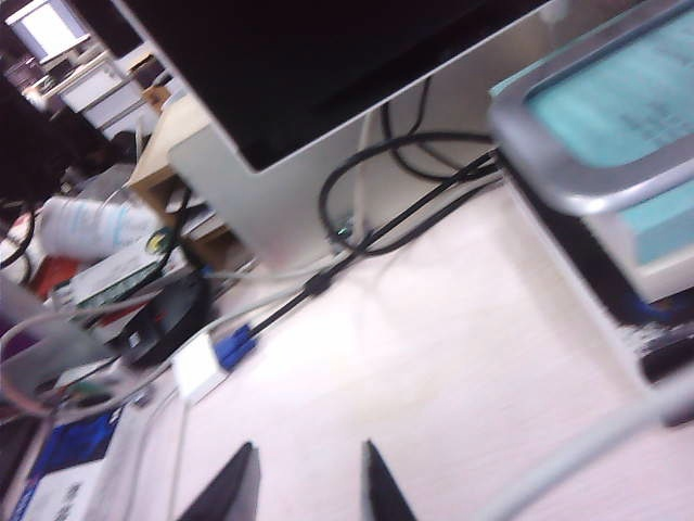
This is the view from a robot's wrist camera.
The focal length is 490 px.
Measured from the camera, is the spot at column 540, row 141 farther than the spot at column 168, row 320?
Answer: no
Measured from the camera, is the spot at column 3, row 167 farther than the spot at column 361, row 306?
Answer: yes
Measured from the camera, is the spot at column 295, row 135 farther than the spot at column 84, row 444?
Answer: no
Guess how far the spot at column 418, row 137 is from the lens. Answer in a sentence.
Answer: In camera coordinates, the spot at column 418, row 137 has a depth of 304 mm.
Tell me the distance between the spot at column 361, row 306 and the spot at column 168, row 320. Answer in a sentence.
Answer: The straight-line distance between the spot at column 361, row 306 and the spot at column 168, row 320 is 204 mm.
So how far is the spot at column 84, row 444 from the spot at column 540, row 141? Answer in a sentence.
Answer: The segment joining the spot at column 84, row 444 and the spot at column 540, row 141 has a length of 443 mm.
